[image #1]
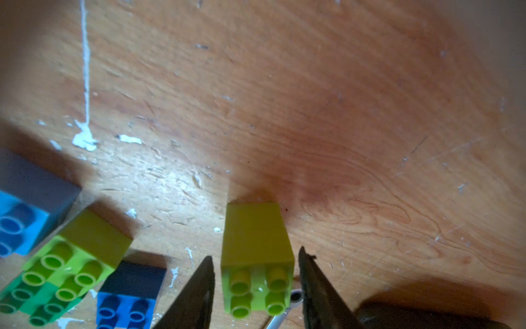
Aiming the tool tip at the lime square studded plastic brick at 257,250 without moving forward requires 0.1 cm left and 1.7 cm up.
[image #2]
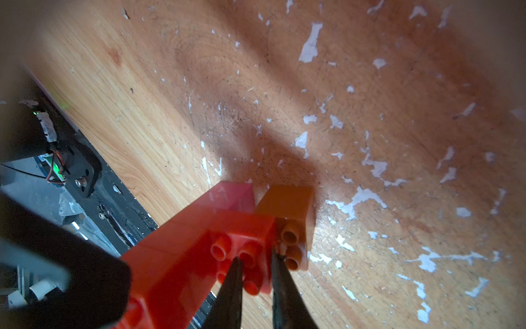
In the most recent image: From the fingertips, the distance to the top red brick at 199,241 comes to 3.3 cm.
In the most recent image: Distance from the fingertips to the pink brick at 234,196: 5.0 cm.
